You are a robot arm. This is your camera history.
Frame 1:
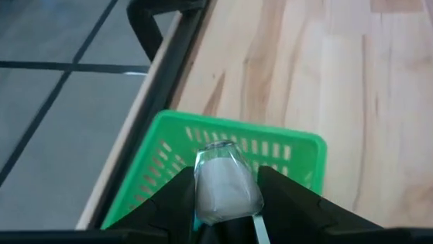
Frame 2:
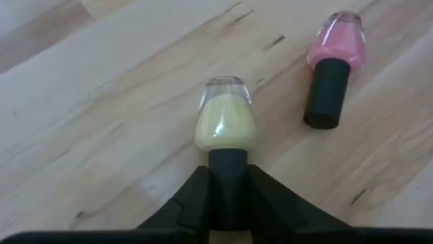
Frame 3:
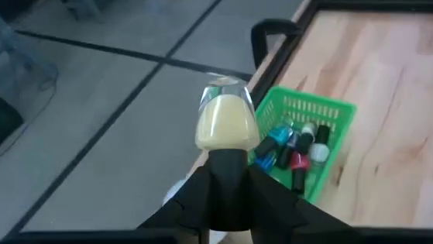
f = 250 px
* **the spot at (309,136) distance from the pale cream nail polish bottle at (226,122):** 0.271 m
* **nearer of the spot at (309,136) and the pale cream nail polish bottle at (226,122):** the pale cream nail polish bottle at (226,122)
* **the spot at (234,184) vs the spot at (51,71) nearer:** the spot at (234,184)
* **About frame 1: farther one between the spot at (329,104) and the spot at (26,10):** the spot at (26,10)
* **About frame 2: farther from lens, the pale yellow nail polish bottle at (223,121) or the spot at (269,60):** the spot at (269,60)
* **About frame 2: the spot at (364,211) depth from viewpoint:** 0.093 m
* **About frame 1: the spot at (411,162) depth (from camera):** 0.184 m
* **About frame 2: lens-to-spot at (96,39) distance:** 0.121 m
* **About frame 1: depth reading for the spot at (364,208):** 0.174 m
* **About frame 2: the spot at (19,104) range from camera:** 0.108 m
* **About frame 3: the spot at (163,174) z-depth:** 1.483 m
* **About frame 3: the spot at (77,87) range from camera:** 2.347 m
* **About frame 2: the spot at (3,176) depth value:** 0.096 m
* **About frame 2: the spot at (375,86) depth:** 0.113 m
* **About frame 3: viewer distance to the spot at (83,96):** 2.228 m
